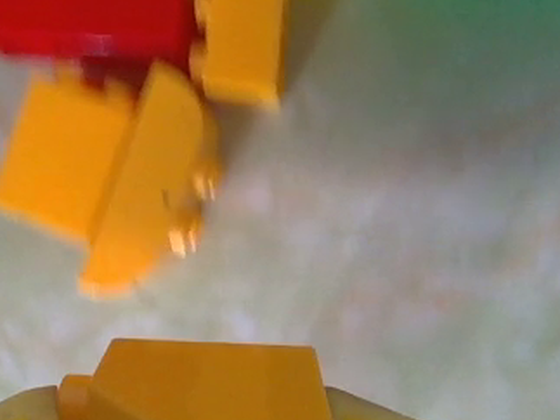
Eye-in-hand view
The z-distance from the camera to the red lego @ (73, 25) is 0.176m.
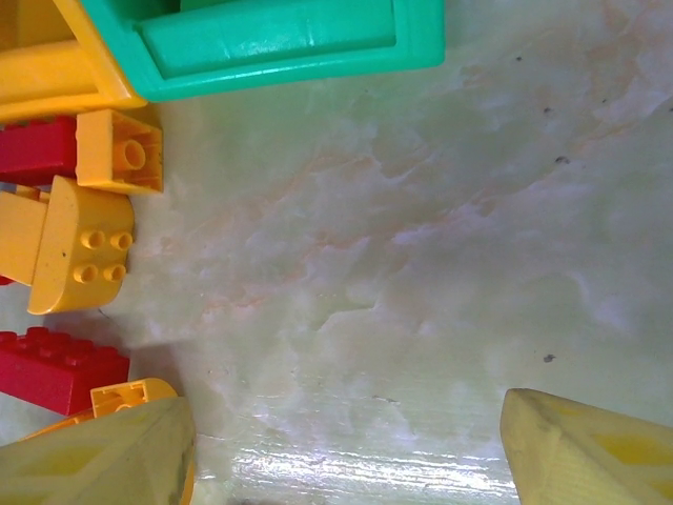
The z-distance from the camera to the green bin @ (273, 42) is 0.141m.
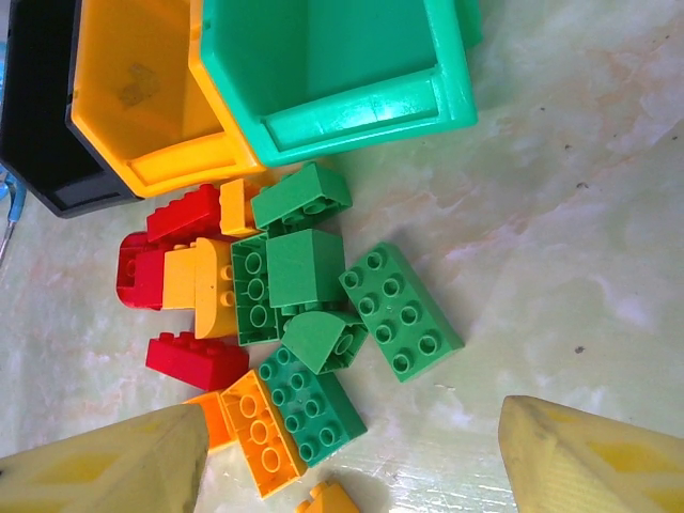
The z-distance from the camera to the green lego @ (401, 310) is 0.197m.
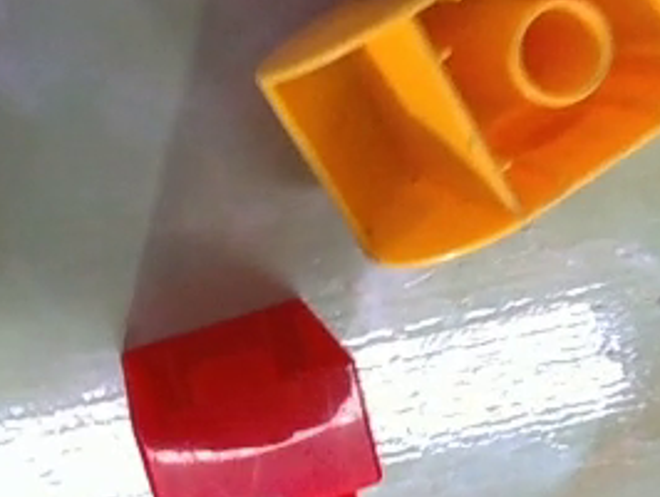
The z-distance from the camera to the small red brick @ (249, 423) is 0.140m.
